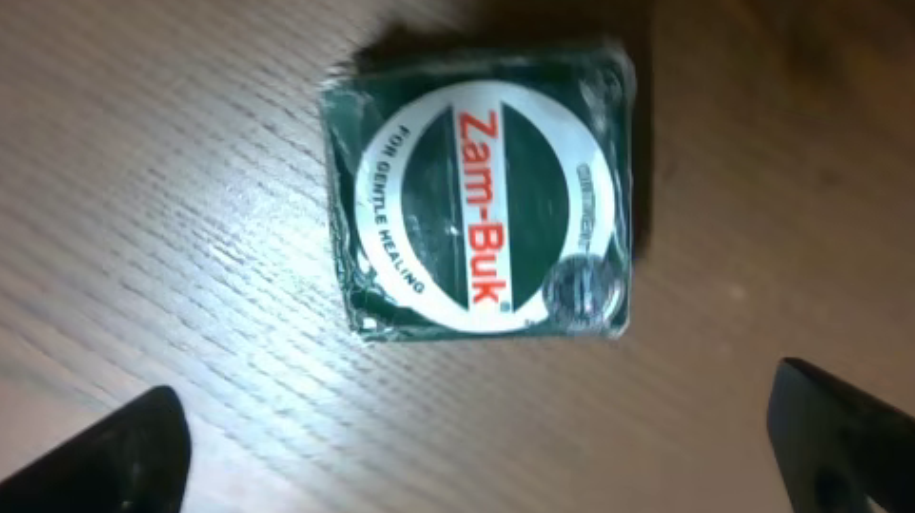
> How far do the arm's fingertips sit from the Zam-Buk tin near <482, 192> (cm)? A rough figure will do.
About 5 centimeters.
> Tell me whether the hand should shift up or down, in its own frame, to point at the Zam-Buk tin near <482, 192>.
Up.
